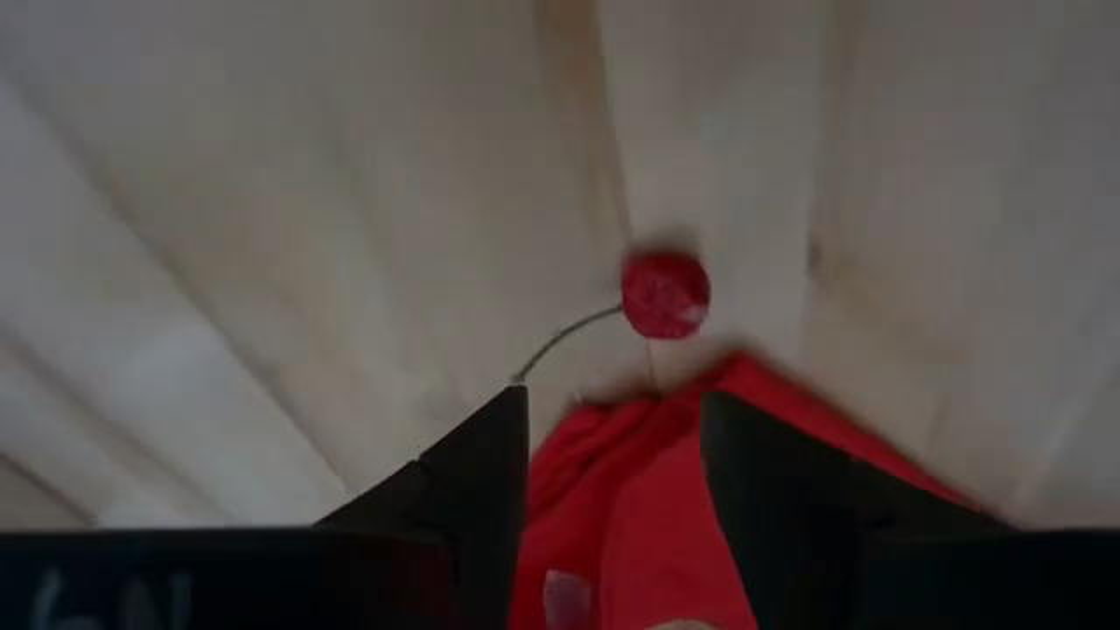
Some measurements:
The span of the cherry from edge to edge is 22 millimeters.
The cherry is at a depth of 145 millimeters.
